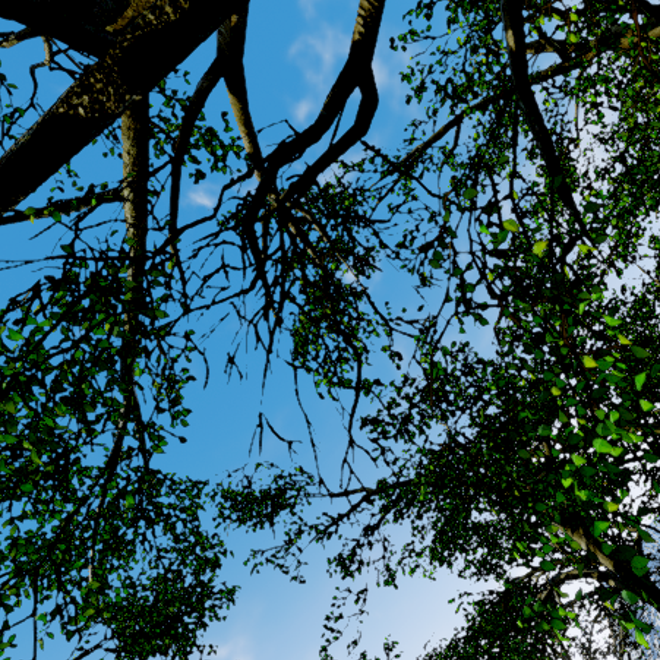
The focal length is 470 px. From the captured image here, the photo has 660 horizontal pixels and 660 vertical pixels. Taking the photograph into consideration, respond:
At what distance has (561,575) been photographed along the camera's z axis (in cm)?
1311

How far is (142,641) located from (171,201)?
12.6 metres

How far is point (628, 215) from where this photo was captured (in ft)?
23.1

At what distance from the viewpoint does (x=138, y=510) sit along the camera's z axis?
9.77 metres

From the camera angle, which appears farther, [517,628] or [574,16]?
[517,628]

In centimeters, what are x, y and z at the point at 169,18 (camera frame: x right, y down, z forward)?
(-80, -158, 246)

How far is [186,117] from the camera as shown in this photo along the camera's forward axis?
5490 mm

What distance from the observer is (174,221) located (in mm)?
5474

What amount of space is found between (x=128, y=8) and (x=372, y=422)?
13.1ft

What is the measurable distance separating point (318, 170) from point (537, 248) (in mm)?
1763

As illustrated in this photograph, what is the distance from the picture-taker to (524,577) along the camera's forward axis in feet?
86.6

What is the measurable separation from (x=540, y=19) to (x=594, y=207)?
5540mm

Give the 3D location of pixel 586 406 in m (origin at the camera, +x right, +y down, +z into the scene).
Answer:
(2.30, 0.68, 3.99)

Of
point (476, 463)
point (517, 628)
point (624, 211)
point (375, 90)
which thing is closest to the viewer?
point (375, 90)

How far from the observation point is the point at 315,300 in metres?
8.28

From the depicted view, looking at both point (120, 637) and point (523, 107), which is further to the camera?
point (120, 637)

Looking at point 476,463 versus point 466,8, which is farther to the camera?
point 476,463

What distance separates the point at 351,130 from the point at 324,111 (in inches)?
24.8

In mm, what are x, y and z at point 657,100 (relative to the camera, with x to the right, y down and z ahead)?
(10401, -7250, 14047)

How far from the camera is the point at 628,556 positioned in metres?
2.78

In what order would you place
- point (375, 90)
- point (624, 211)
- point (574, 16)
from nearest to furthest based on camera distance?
point (375, 90)
point (574, 16)
point (624, 211)

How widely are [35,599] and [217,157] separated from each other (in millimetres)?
6544

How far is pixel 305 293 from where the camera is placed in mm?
8875
